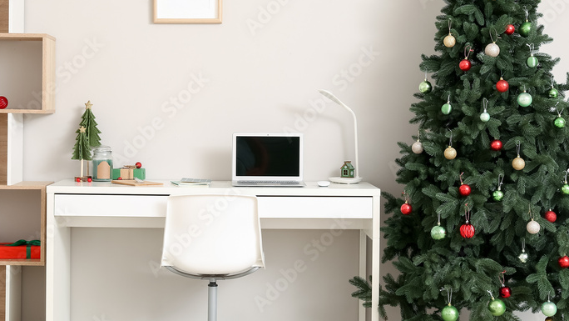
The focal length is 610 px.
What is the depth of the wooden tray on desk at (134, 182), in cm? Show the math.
Edge pixels: (111, 182), (162, 182)
True size ≈ 23.8 cm
Apparent size = 162 − 111 = 51 px
Depth = focal length × true size / apparent size = 610 × 23.8 / 51 = 284.7 cm
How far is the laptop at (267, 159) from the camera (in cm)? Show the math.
Edge pixels: (232, 160), (302, 160)
True size ≈ 33.8 cm
Apparent size = 302 − 232 = 70 px
Depth = focal length × true size / apparent size = 610 × 33.8 / 70 = 294.5 cm
